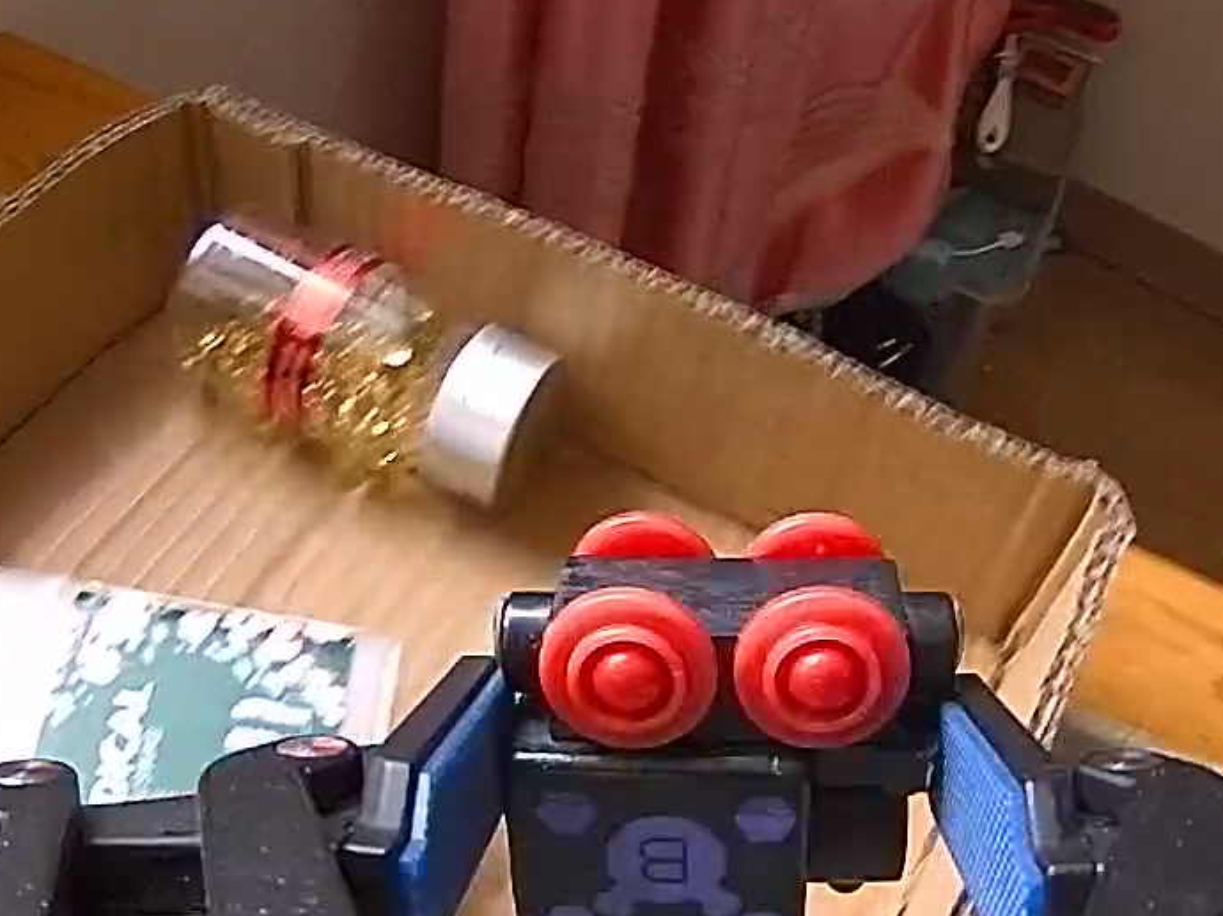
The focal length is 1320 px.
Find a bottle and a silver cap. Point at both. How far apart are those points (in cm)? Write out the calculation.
Bottle: pixel (319, 346), depth ≈ 28.6 cm
Silver cap: pixel (477, 426), depth ≈ 28.7 cm
Offset across the image ≈ 4.0 cm
Depth offset = 28.7 − 28.6 = 0.1 cm
Distance = √(offset across the image² + depth offset²) = √(4.0² + 0.1²) = 4.0 cm
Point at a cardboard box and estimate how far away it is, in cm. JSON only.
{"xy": [15, 417], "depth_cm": 29.6}
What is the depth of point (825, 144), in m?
0.967
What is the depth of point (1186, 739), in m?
0.317
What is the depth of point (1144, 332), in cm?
126.5
